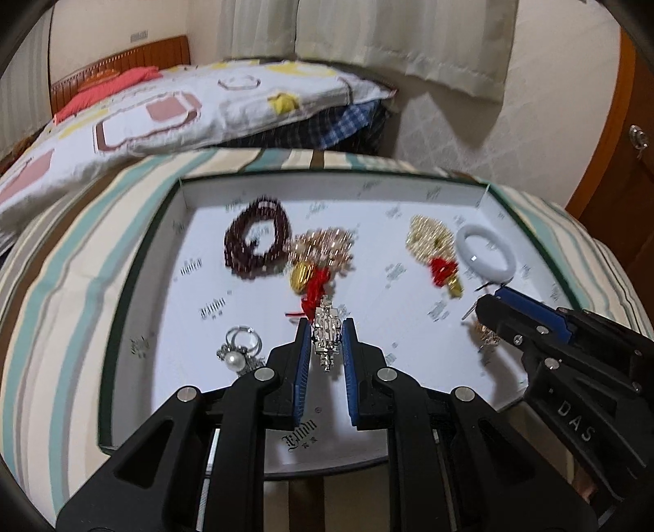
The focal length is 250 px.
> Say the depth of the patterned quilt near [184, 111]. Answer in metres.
~0.418 m
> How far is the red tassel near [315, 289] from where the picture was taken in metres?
~0.146 m
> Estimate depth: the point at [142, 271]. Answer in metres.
~0.127 m
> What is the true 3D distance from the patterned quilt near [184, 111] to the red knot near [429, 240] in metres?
~0.562 m
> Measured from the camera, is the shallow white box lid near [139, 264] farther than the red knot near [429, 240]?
nope
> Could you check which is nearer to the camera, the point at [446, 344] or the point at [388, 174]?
the point at [446, 344]
